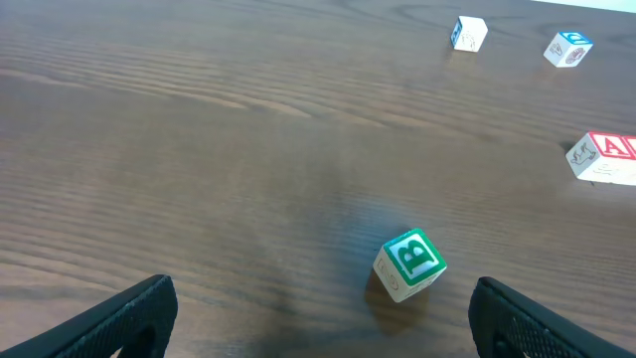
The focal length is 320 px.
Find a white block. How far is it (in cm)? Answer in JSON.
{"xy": [471, 29], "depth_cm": 38.0}
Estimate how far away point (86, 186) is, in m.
0.241
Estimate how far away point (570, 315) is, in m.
0.208
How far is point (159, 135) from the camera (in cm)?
27.7
